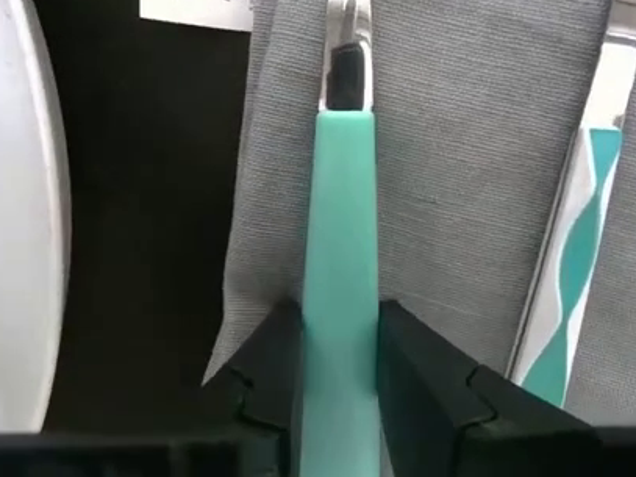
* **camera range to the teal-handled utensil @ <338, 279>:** 9.5 centimeters
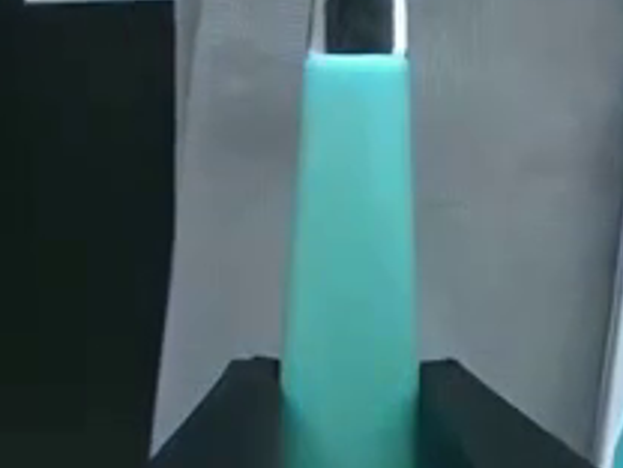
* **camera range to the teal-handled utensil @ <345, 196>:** 10.0 centimeters
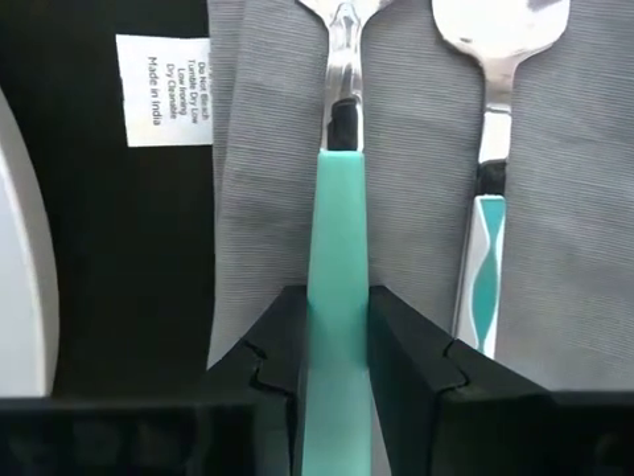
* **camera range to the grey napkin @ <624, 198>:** 11.0 centimeters
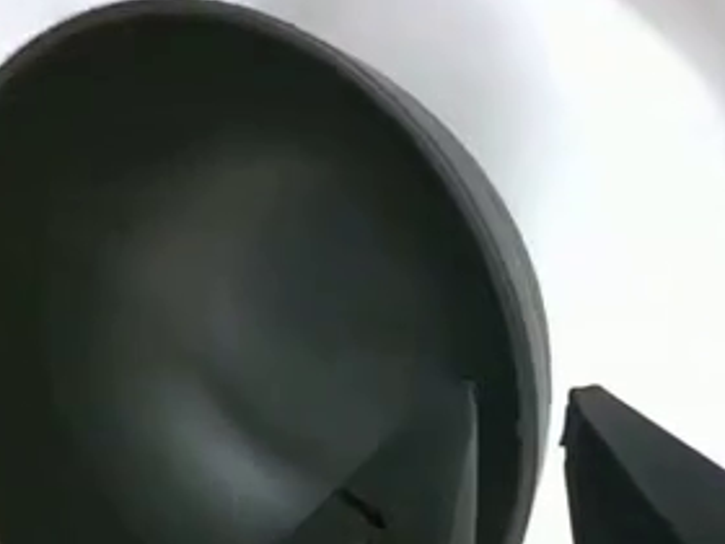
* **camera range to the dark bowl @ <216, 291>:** 21.7 centimeters
